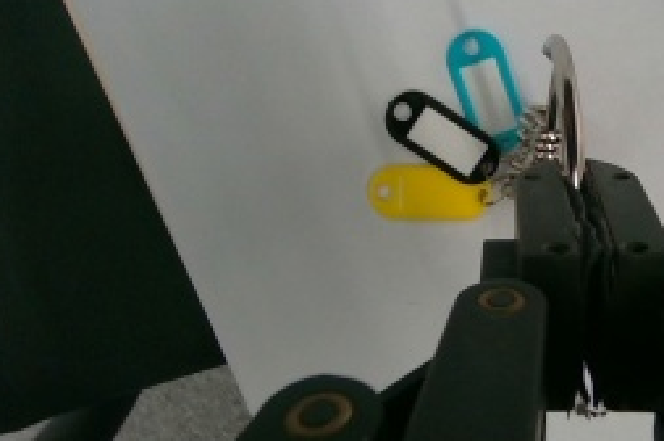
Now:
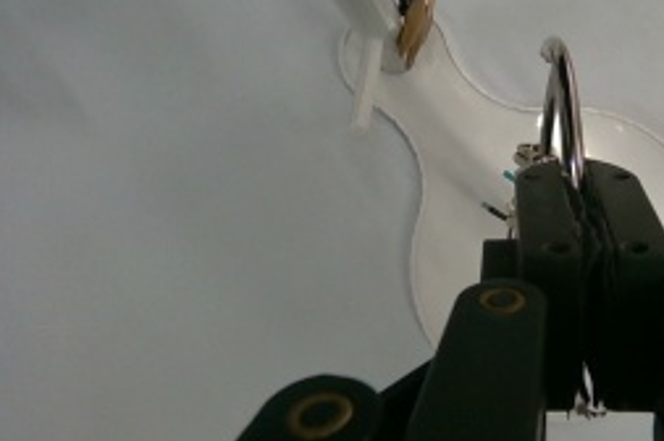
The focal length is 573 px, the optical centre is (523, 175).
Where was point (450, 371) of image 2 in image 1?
on the gripper
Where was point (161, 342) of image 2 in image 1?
out of view
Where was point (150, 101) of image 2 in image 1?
out of view
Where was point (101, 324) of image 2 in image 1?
out of view
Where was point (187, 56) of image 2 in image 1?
out of view
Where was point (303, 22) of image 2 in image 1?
out of view
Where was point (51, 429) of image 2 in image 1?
out of view
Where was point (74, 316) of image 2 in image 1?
out of view
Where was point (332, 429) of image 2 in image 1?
on the gripper
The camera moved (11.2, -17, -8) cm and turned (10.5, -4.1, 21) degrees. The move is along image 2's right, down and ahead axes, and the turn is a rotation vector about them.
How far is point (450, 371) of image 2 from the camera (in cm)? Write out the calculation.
In image 1: it moves with the camera, so can't triangulate
Depth by eye ≈ 5.9 cm
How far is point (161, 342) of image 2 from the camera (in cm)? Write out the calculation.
In image 1: out of view, so can't triangulate
Depth by eye ≈ 30.1 cm
